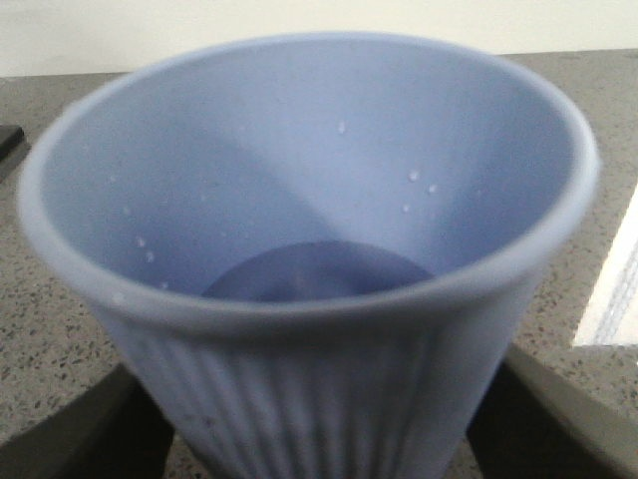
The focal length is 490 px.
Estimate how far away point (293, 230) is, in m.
0.122
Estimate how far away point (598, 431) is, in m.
0.071
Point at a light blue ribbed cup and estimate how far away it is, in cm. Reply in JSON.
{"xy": [310, 250], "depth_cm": 12.3}
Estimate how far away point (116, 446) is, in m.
0.078
